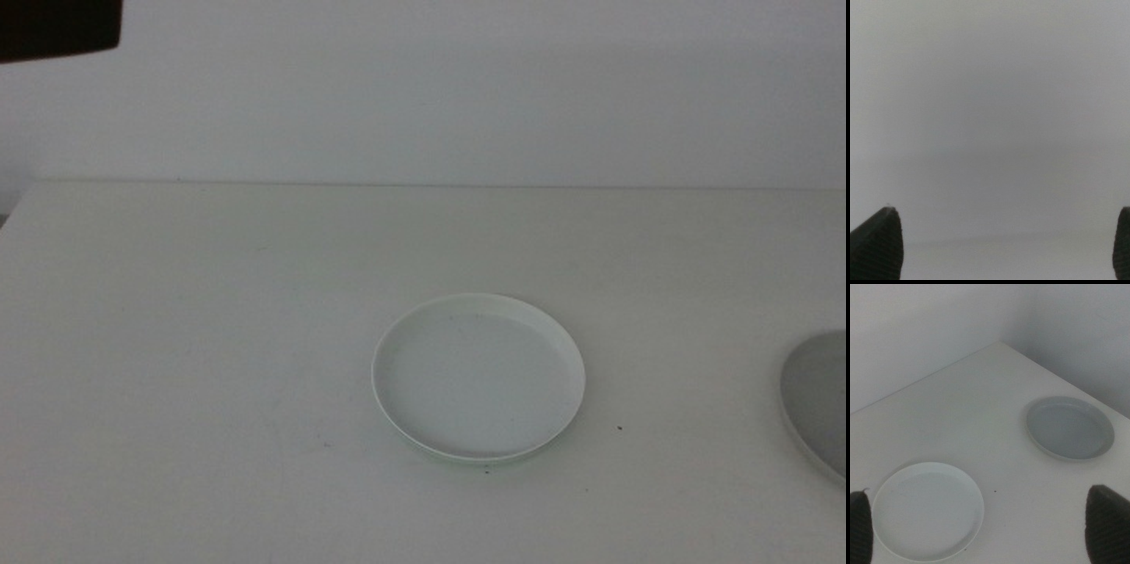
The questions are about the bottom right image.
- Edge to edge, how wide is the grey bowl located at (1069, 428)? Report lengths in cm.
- 18.3 cm
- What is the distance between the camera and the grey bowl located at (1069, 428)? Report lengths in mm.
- 753 mm
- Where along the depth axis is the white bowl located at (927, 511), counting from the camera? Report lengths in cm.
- 61.0 cm
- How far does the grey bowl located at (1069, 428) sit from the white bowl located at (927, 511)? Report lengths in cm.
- 34.9 cm
